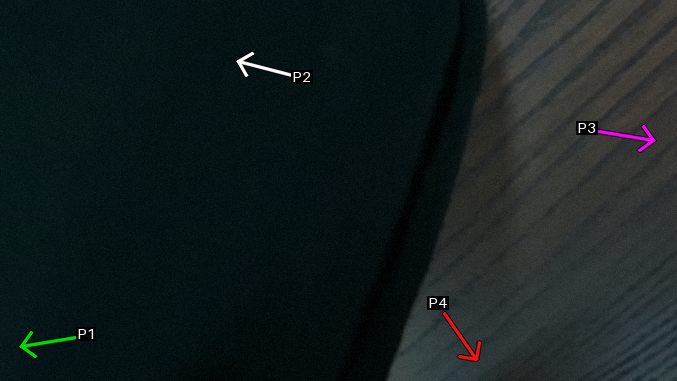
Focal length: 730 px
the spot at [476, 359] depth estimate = 287 millimetres
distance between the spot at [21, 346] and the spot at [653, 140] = 256 millimetres
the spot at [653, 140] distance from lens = 274 millimetres
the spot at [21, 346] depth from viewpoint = 286 millimetres
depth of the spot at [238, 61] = 267 millimetres
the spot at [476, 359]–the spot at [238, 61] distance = 146 millimetres
